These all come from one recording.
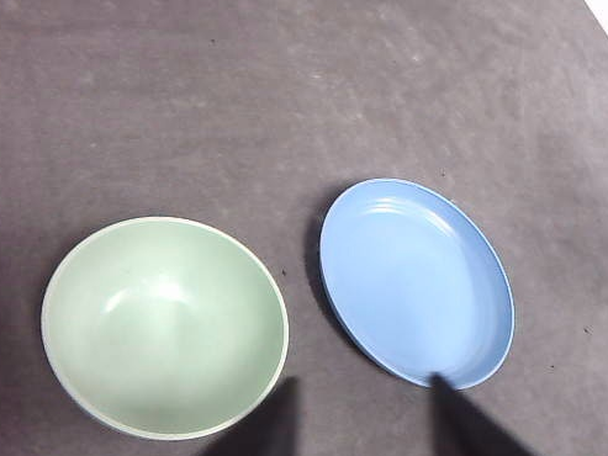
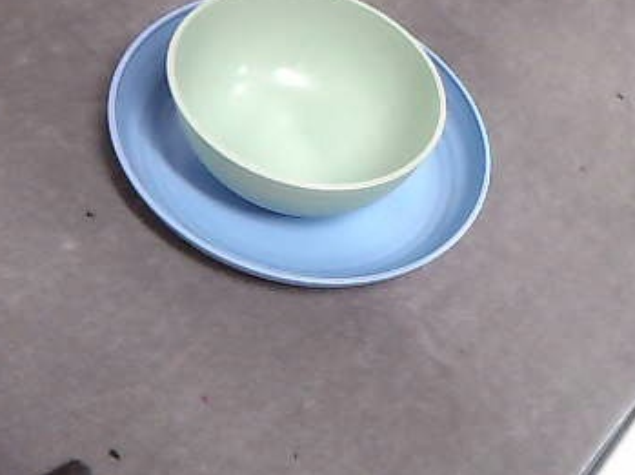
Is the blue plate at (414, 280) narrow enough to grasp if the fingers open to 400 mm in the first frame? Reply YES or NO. YES.
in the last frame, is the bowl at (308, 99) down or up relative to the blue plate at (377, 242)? Up.
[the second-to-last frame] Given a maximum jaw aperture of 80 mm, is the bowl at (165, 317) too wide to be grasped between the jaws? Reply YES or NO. YES.
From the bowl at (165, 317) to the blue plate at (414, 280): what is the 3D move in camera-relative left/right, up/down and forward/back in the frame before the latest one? Right: 176 mm, then up: 19 mm, then forward: 130 mm.
